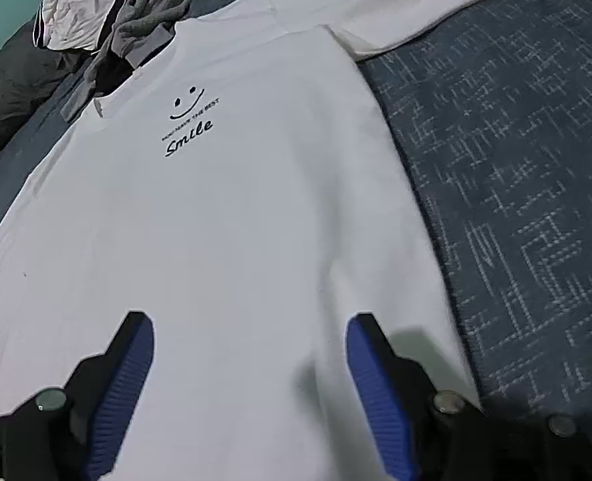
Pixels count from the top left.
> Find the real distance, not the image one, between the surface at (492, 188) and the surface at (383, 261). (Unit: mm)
53
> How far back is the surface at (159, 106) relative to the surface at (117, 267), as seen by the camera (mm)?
111
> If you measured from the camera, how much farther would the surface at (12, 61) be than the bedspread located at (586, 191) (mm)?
689
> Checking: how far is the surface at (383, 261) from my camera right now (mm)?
159
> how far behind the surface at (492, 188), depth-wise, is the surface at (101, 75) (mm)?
414
